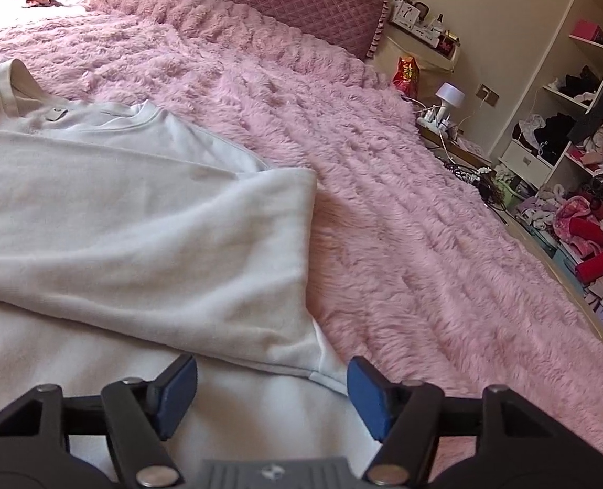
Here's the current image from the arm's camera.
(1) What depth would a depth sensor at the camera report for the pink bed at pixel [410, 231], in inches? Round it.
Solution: 16 inches
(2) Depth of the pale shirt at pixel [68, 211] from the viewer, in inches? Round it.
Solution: 8 inches
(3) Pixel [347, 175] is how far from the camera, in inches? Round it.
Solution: 18 inches
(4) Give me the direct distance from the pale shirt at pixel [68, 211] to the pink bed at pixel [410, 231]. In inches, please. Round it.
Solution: 13 inches
